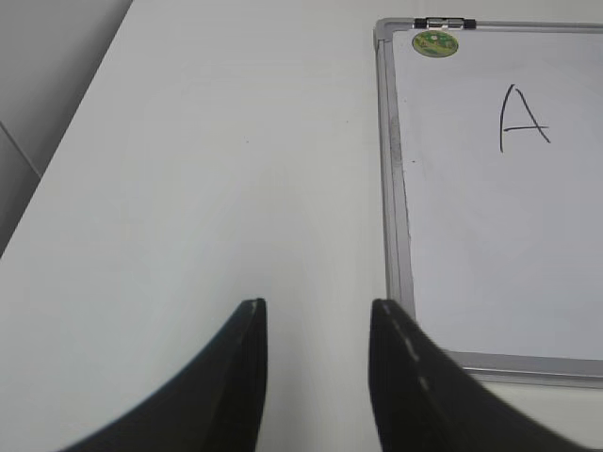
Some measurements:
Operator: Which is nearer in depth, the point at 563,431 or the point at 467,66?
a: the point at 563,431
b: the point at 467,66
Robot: a
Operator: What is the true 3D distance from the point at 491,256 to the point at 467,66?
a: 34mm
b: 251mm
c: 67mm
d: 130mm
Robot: b
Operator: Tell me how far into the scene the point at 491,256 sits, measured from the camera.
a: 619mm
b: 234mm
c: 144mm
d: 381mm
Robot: d
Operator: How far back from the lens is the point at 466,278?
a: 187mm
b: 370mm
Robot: b
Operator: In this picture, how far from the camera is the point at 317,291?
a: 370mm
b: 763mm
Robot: a
